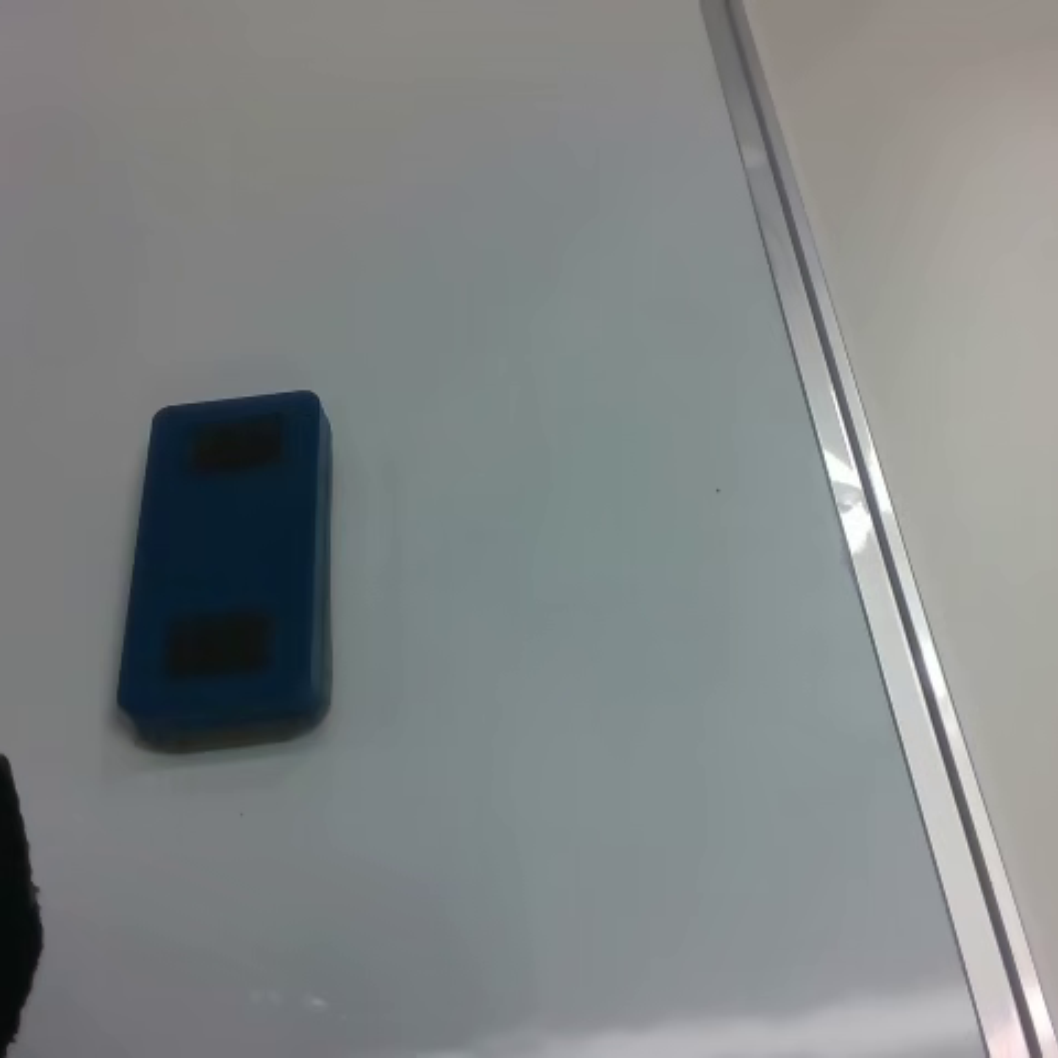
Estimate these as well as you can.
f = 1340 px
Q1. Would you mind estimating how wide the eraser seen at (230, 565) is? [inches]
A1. Approximately 2.3 inches

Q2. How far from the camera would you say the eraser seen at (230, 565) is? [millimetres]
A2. Approximately 398 millimetres

